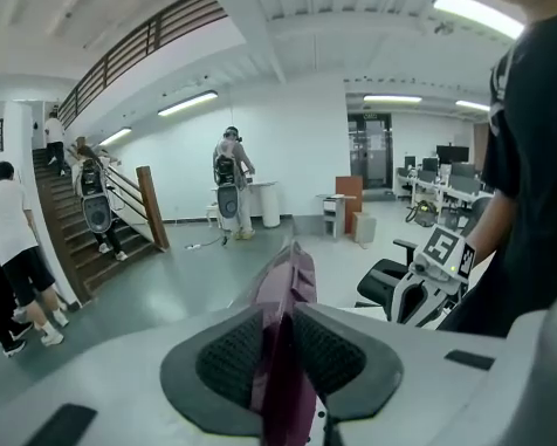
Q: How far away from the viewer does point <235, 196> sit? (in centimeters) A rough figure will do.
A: 222 cm
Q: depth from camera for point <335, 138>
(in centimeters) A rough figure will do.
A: 268 cm
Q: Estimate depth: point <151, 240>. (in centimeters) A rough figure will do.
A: 239 cm
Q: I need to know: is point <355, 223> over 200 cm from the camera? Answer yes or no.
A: yes
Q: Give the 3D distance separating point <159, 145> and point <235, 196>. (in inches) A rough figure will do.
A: 103 in
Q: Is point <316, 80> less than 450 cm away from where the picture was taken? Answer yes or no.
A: yes
